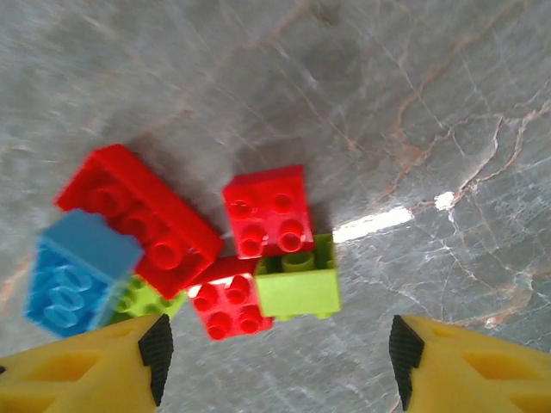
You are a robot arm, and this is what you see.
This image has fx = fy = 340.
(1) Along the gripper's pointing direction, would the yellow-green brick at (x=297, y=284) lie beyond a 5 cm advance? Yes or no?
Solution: No.
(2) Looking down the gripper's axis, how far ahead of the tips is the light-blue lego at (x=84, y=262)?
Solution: 2.9 cm.
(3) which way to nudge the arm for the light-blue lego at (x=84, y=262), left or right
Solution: Left.
